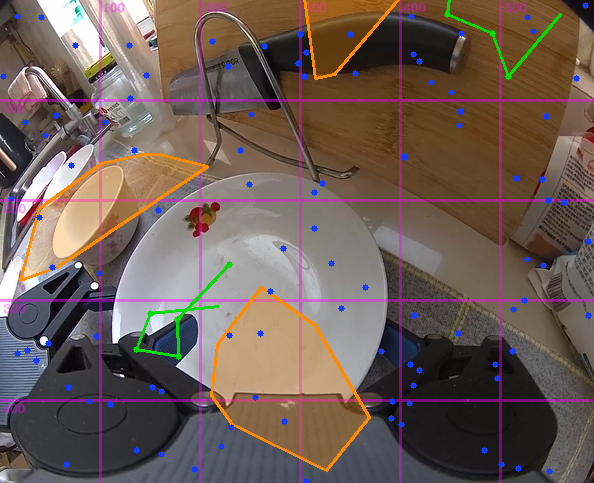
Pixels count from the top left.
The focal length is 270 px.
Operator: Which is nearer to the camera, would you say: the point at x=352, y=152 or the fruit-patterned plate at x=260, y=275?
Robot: point at x=352, y=152
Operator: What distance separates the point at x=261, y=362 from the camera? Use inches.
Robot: 6.2
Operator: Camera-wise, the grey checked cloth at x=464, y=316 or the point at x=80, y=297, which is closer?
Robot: grey checked cloth at x=464, y=316
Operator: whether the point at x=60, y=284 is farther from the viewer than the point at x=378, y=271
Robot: Yes.
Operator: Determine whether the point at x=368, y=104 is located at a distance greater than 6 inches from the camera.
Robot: No.
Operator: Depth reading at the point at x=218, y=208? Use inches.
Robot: 8.2
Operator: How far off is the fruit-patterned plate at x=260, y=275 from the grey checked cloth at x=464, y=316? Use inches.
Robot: 5.4
